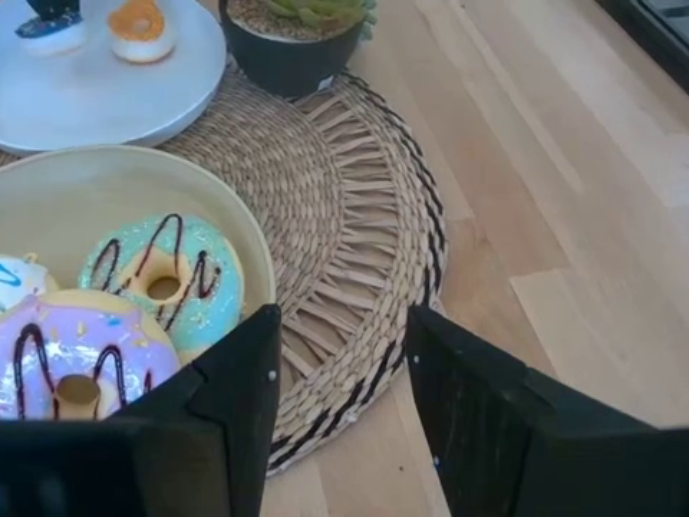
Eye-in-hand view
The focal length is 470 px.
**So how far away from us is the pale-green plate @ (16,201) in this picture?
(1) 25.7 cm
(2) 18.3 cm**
1

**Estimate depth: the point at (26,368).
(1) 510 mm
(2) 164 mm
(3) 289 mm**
2

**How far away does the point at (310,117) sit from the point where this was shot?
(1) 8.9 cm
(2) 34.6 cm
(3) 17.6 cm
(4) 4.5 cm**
2

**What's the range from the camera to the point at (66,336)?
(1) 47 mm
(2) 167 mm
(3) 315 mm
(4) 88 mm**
2

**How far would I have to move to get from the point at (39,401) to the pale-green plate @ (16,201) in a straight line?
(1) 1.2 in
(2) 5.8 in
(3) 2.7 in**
2

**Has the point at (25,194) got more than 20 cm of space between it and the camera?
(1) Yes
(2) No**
1

